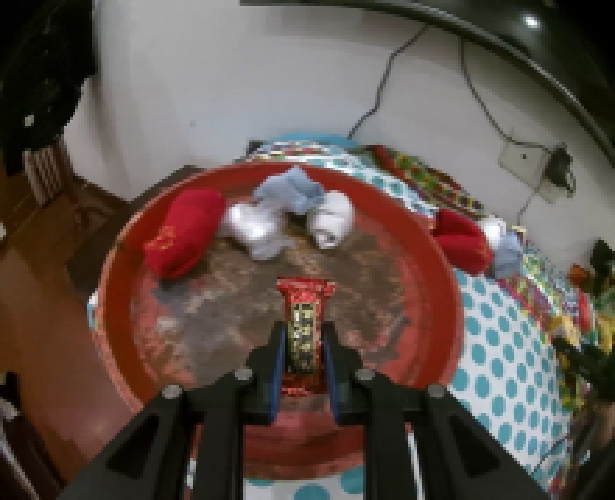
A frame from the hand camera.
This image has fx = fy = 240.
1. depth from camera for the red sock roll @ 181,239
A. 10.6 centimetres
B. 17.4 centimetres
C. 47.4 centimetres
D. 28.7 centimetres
B
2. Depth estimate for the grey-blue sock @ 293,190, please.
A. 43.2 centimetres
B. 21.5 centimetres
B
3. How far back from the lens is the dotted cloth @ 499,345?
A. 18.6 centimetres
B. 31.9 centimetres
A
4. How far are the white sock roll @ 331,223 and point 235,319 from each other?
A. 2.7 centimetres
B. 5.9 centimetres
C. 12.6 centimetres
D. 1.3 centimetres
C
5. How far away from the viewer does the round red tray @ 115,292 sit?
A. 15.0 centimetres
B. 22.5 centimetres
A
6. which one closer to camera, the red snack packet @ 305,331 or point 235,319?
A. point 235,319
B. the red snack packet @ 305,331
B
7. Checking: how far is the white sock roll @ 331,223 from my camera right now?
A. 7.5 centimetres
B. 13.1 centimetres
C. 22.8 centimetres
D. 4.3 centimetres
C
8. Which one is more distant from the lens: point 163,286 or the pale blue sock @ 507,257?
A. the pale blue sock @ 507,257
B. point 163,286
A
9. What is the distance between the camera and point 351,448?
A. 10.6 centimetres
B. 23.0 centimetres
A
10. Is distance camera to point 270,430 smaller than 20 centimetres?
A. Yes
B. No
A
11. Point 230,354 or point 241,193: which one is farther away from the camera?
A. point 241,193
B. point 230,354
A
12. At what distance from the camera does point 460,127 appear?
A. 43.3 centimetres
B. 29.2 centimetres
B
